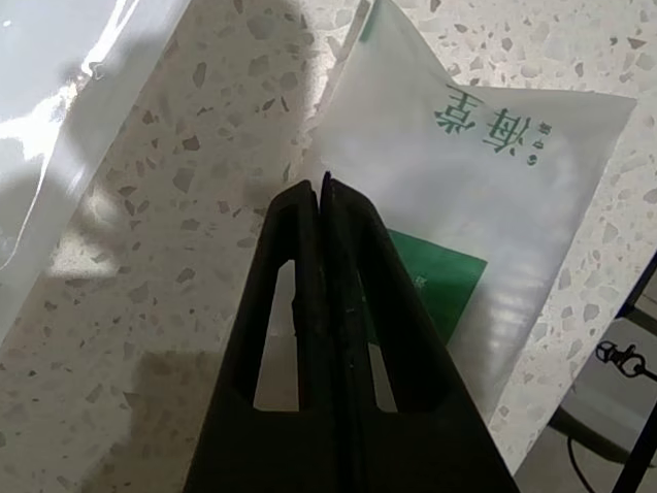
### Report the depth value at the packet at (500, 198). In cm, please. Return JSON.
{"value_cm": 14.4}

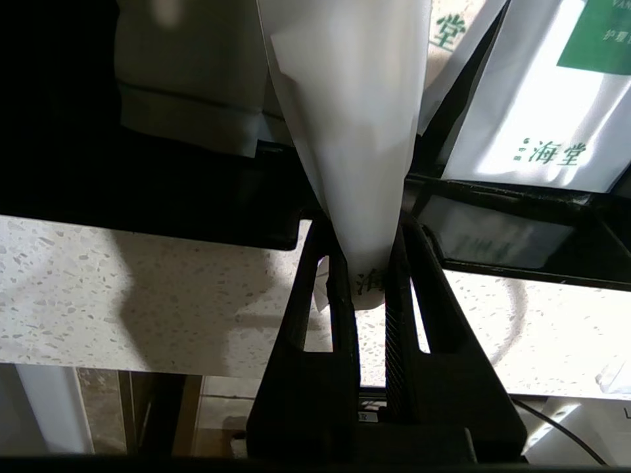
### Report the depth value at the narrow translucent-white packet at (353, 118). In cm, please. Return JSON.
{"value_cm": 8.8}

